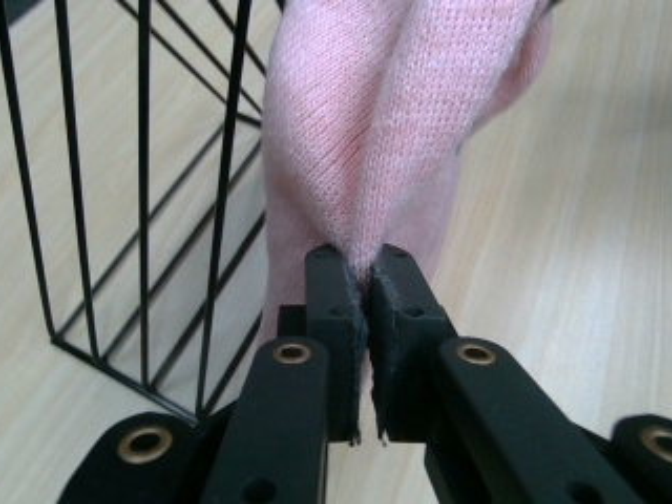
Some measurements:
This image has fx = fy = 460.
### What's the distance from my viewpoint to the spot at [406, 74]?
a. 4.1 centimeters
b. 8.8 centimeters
b. 8.8 centimeters

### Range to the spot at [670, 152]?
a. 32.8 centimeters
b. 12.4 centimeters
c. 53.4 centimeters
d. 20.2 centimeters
a. 32.8 centimeters

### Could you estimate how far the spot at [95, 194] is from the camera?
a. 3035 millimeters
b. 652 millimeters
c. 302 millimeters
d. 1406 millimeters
c. 302 millimeters

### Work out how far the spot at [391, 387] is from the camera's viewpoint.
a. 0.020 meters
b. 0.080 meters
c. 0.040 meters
b. 0.080 meters

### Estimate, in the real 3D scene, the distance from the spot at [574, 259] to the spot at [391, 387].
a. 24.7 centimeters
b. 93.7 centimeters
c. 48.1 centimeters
a. 24.7 centimeters

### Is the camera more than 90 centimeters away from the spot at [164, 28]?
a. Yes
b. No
b. No

